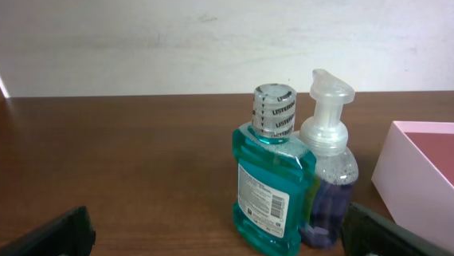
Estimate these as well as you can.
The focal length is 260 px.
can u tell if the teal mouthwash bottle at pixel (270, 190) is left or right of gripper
The answer is right.

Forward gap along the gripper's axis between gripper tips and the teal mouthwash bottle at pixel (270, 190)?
Approx. 3.8 inches.

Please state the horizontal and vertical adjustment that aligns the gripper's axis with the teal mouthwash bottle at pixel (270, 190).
The gripper should go 1.7 inches to the right and 2.7 inches down.

